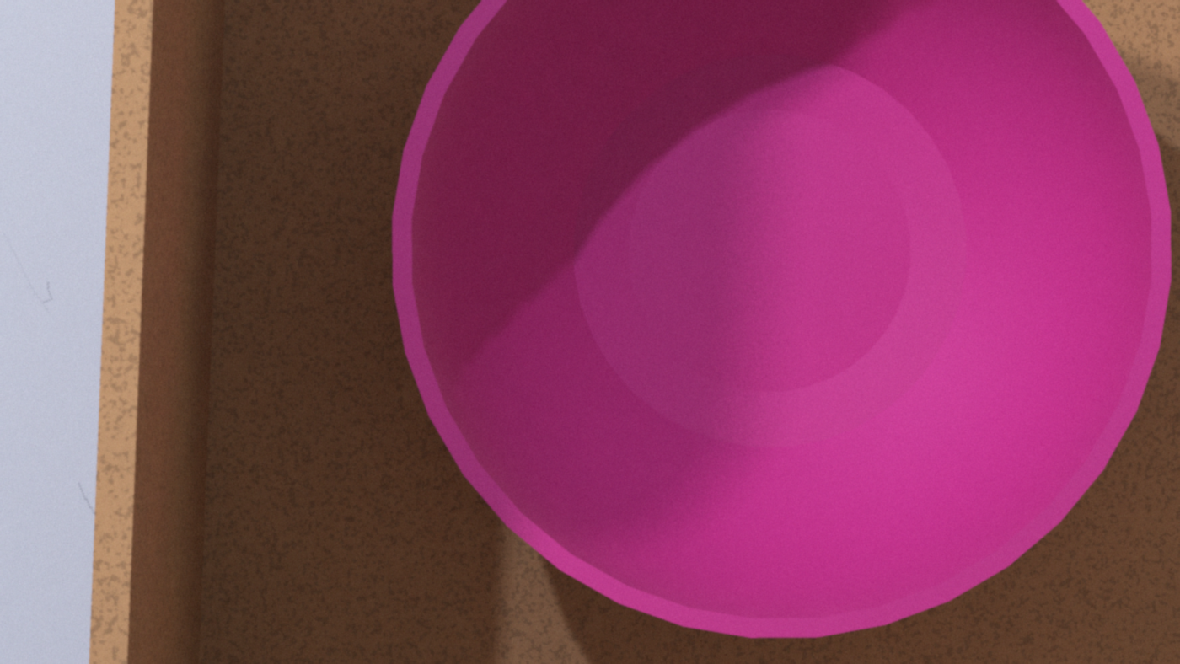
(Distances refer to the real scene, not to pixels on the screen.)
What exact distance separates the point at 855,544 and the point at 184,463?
0.108m

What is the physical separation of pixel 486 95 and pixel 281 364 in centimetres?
6.3

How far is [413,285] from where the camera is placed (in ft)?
2.236

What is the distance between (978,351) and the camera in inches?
28.37

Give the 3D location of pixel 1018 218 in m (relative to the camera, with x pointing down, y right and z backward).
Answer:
(-0.018, 0.069, -0.718)

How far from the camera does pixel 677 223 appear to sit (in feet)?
2.383

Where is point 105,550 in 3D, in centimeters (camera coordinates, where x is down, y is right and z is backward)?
(3.0, -6.7, -61.4)

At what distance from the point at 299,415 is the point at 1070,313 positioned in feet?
0.419

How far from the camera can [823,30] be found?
2.365 feet

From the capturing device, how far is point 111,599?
614 mm

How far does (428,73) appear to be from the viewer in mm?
730

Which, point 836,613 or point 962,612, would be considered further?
point 962,612

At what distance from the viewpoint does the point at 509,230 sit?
0.715 metres

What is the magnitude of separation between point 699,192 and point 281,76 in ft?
0.235

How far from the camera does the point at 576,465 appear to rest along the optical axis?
0.710 metres

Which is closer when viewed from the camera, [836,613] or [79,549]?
[836,613]

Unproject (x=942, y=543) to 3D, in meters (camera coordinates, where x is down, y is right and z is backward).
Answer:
(0.033, 0.056, -0.698)

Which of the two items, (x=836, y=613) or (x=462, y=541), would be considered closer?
(x=836, y=613)

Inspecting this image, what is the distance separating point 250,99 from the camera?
730 mm

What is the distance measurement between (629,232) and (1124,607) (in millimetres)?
102

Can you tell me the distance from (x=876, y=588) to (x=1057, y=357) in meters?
0.049
